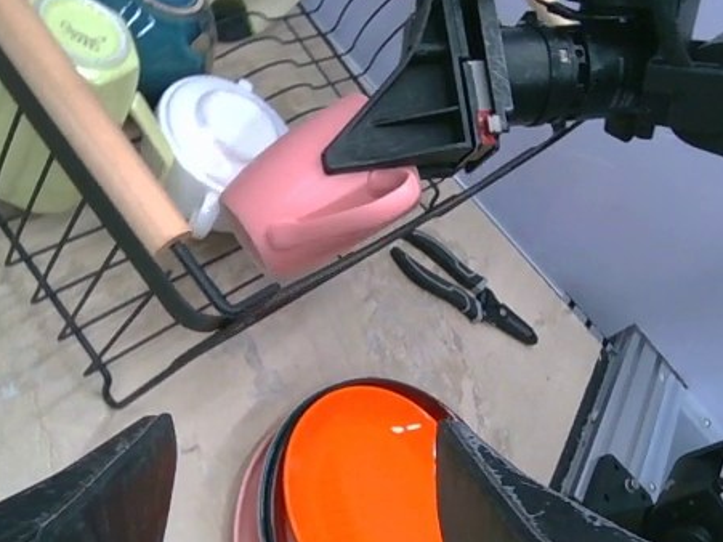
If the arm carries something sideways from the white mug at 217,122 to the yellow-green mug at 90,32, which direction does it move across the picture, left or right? left
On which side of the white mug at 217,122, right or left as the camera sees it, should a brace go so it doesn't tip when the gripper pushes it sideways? left
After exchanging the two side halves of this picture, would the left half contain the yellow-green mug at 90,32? no
